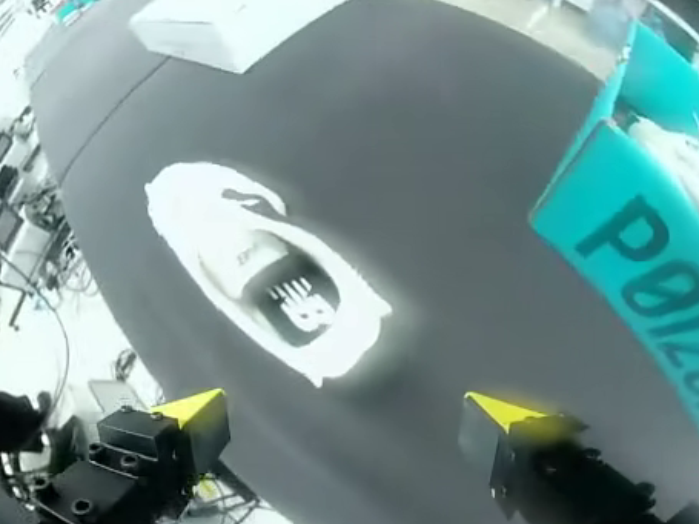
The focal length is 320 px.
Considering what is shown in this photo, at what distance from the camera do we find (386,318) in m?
0.276

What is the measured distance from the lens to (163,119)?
1.344 ft

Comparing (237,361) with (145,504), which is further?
(237,361)

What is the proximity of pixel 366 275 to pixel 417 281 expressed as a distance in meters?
0.046

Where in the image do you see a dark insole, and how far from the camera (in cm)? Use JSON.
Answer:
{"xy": [289, 291], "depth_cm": 25.4}

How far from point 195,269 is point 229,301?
39 millimetres

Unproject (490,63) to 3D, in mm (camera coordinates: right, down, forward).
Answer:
(194, -278, 358)

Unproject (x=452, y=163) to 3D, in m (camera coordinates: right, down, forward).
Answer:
(0.106, -0.103, 0.315)

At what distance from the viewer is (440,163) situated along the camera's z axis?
12.47 inches

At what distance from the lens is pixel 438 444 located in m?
0.238

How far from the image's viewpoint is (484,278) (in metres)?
0.276

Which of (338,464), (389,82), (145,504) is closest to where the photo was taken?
(145,504)

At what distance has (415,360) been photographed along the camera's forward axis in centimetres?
26.3

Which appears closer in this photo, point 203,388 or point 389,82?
point 203,388

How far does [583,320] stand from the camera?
0.249 metres

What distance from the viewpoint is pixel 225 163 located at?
356 mm

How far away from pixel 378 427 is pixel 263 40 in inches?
20.50

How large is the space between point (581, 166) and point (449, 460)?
25.7 centimetres
